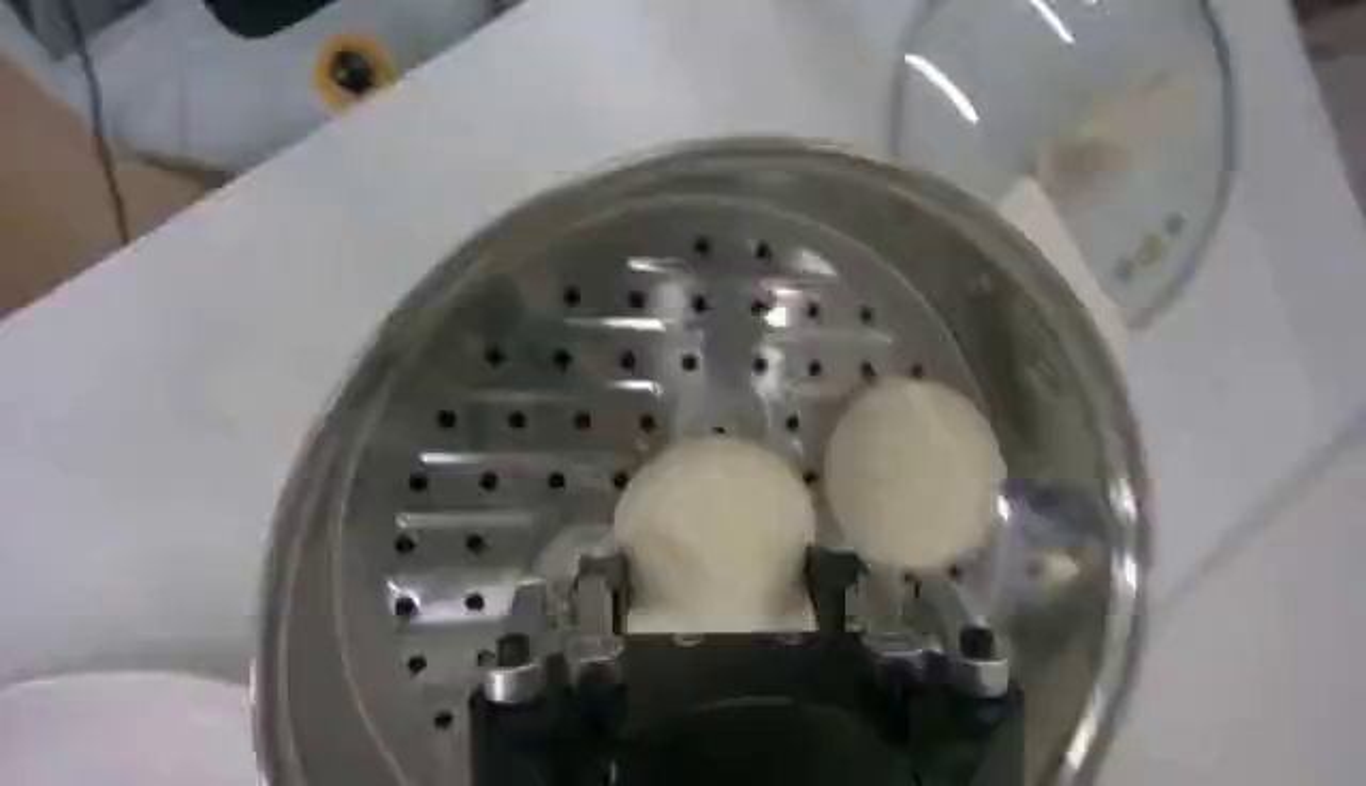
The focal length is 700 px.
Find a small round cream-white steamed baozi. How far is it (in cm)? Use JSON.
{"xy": [716, 526], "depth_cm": 18.1}
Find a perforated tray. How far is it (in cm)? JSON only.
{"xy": [515, 458], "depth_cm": 25.7}
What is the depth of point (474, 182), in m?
0.385
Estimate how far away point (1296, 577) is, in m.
0.561
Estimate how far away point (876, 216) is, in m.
0.261
